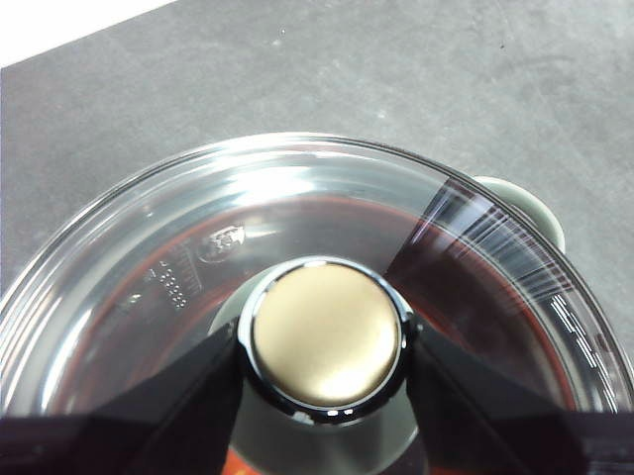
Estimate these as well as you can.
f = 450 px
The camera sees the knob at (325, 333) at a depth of 4 in.
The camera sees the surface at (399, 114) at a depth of 18 in.
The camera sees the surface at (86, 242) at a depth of 7 in.
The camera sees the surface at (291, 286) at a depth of 5 in.
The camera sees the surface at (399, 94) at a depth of 18 in.
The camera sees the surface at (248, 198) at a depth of 8 in.
